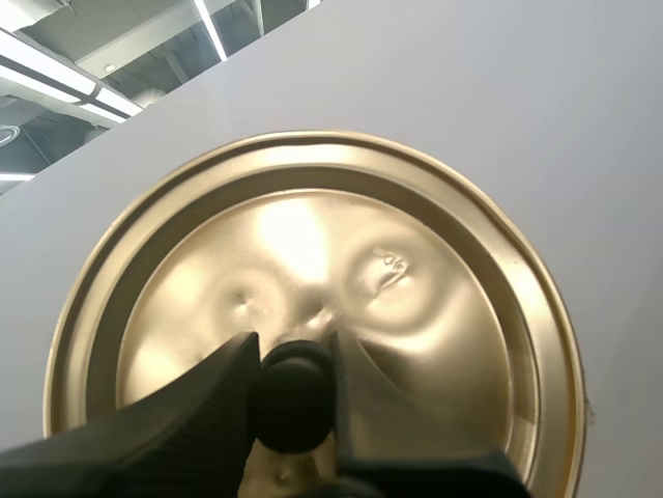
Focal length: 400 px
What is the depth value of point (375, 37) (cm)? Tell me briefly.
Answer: Maybe 35.2 centimetres.
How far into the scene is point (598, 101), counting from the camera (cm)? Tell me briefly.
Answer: 41.2 centimetres.
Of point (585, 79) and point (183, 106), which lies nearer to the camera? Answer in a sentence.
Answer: That's point (183, 106).
